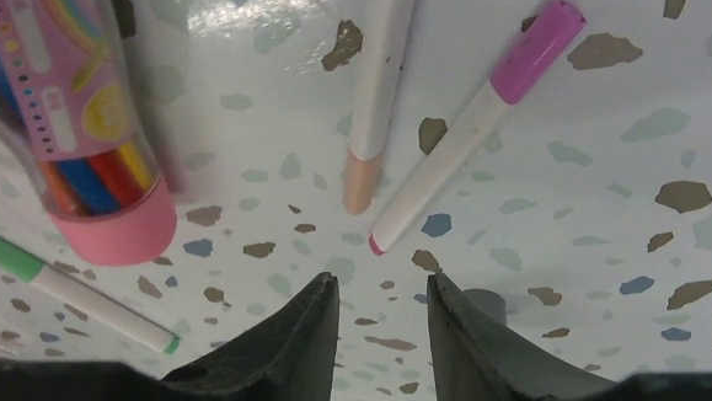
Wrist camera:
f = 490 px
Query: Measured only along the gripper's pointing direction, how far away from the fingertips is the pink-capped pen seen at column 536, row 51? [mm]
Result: ~47 mm
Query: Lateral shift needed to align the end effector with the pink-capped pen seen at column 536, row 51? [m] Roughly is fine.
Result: 0.05 m to the right
